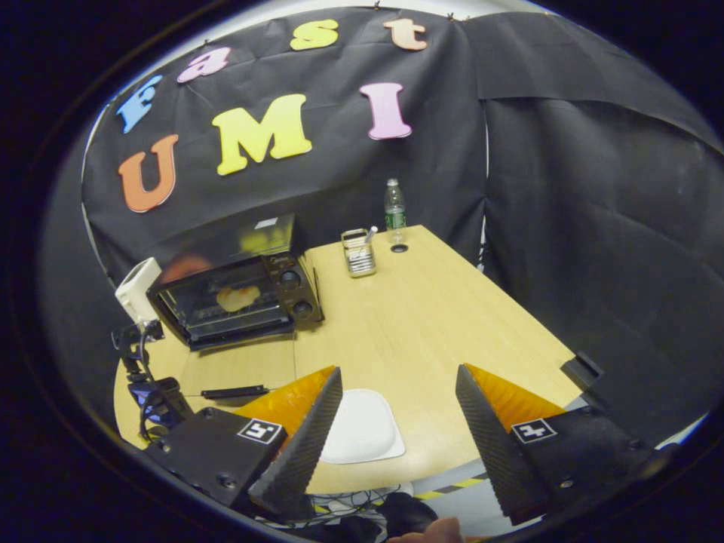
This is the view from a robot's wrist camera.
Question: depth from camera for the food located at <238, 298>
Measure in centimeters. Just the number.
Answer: 44.1

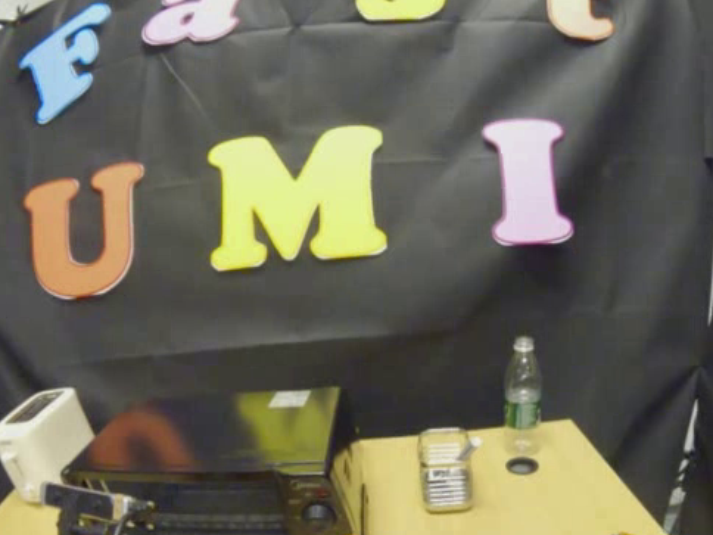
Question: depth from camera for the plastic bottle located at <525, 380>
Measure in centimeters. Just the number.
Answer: 71.2

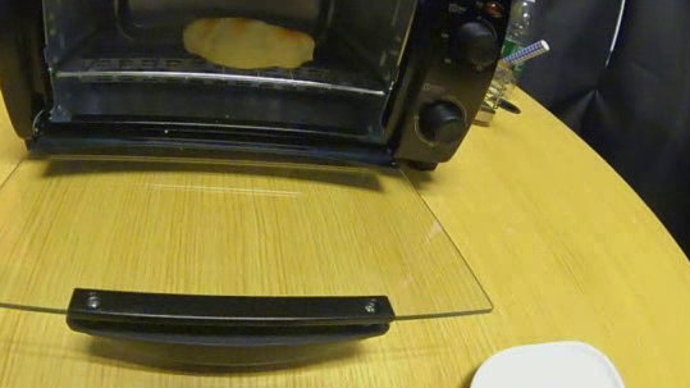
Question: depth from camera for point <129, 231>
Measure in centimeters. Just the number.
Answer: 19.8

